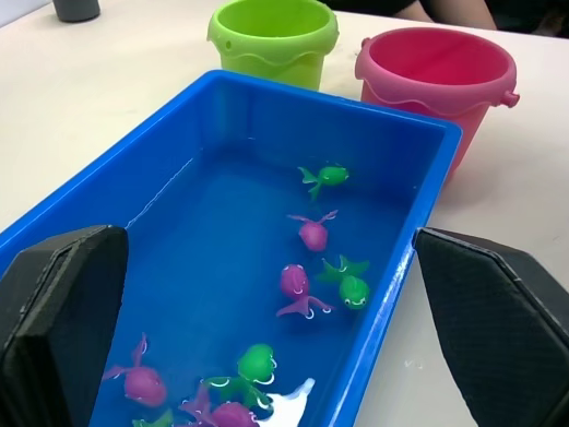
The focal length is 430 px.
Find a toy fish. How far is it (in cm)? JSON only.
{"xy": [313, 234], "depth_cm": 28.0}
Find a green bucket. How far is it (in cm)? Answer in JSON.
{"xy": [280, 40], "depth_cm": 36.0}
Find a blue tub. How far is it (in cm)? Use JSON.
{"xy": [201, 182], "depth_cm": 35.1}
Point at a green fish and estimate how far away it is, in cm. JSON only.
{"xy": [332, 175], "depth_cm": 32.7}
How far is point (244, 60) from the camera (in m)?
0.374
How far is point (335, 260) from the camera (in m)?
0.283
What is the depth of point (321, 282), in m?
0.270
